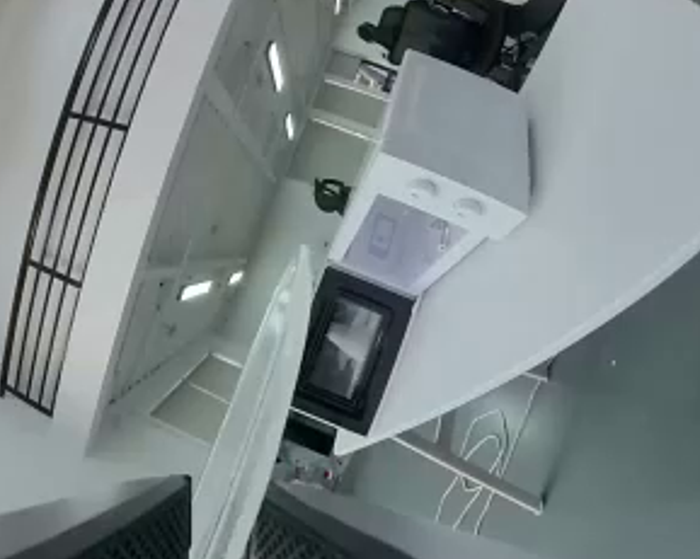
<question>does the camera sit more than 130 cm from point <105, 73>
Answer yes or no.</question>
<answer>yes</answer>
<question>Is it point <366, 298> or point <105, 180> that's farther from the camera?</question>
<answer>point <105, 180></answer>
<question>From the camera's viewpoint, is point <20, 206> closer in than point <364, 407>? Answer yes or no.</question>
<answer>no</answer>
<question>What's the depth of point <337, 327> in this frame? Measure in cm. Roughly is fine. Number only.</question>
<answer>94</answer>
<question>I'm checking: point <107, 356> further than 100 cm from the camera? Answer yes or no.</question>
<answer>yes</answer>
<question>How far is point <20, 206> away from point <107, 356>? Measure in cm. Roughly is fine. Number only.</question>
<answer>151</answer>
